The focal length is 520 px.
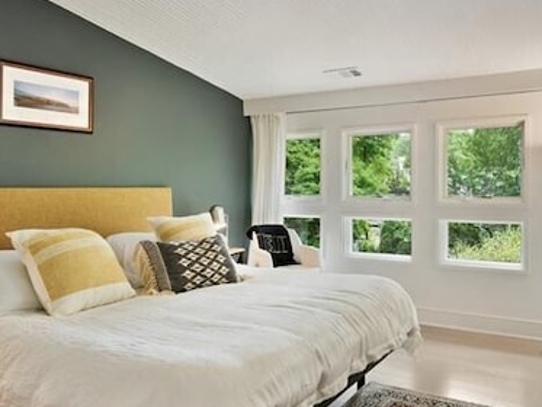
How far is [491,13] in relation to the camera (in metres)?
3.37

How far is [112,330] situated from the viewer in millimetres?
2291

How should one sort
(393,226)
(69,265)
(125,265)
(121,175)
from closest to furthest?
(69,265)
(125,265)
(121,175)
(393,226)

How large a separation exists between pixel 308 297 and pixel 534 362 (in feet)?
7.11

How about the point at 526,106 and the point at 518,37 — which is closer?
the point at 518,37

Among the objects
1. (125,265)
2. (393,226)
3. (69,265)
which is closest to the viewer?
(69,265)

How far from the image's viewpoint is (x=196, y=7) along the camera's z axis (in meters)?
3.71

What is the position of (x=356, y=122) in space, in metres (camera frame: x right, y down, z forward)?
(0.89, -0.83, 5.40)

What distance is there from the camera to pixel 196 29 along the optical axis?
4084 mm

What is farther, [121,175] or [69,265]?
[121,175]

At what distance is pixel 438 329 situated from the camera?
15.8 ft

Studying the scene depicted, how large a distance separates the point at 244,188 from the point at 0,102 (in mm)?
2821

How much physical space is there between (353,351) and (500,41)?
2.63 metres

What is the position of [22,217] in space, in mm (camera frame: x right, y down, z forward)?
(-1656, 96, 3543)

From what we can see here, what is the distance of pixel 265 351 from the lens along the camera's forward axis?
1965 millimetres

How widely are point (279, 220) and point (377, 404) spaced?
280cm

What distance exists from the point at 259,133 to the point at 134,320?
3592 millimetres

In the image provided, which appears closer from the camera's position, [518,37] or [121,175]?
[518,37]

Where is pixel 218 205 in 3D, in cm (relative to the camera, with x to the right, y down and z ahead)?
(-54, 3, 547)

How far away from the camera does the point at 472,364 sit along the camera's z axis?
12.4 feet

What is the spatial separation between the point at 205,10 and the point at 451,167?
8.79 feet

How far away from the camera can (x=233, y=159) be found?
5706 millimetres

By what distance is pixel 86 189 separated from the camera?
13.1 ft
